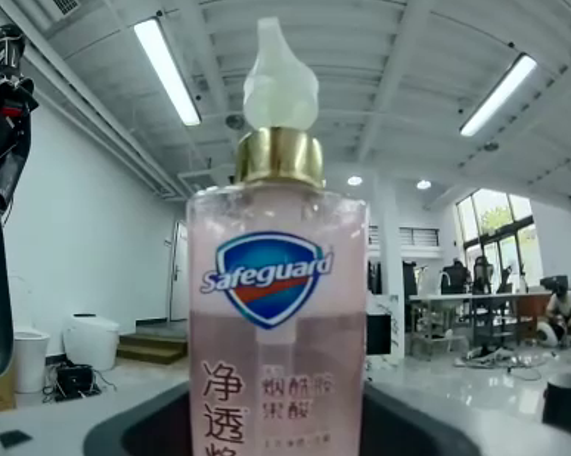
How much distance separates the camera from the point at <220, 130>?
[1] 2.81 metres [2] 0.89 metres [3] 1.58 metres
1
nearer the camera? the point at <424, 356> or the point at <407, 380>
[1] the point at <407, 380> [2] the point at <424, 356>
1
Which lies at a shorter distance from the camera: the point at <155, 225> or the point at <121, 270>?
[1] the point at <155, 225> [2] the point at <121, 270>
2
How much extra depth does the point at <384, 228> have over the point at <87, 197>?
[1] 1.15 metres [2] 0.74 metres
2
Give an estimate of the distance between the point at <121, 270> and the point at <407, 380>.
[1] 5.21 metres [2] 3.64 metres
2
